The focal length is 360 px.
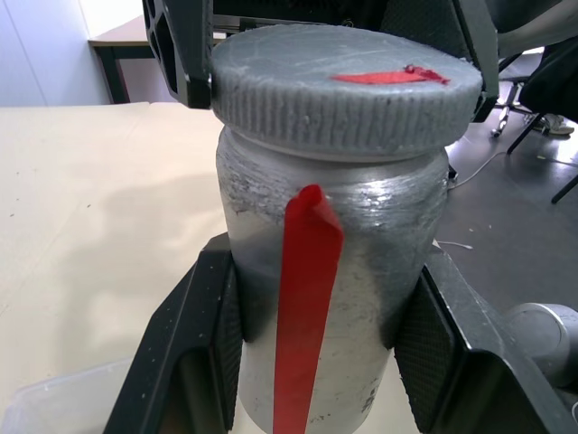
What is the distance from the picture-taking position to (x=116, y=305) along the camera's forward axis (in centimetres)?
29.3

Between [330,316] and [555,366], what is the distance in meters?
0.400

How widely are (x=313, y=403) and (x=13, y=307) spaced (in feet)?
1.026

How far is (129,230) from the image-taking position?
373mm

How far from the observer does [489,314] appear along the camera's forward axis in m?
0.062

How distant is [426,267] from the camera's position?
0.072 meters

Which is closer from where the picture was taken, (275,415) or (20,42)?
(275,415)

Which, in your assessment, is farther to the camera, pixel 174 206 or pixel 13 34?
pixel 13 34

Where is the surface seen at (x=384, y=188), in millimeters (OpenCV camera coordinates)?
(15, -5, 57)

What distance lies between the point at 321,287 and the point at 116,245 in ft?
1.119

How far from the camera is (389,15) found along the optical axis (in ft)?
0.293

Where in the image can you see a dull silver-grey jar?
(362, 271)

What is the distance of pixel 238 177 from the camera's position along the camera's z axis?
0.062 metres

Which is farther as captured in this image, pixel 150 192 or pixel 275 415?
pixel 150 192

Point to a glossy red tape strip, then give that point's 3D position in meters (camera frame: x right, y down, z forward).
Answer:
[305,307], at (0.003, 0.016, 0.065)

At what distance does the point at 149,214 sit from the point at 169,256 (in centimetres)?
7.8

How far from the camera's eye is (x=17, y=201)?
419mm

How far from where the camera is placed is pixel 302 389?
79 millimetres

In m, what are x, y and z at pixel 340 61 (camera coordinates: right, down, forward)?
(0.009, -0.027, 0.062)
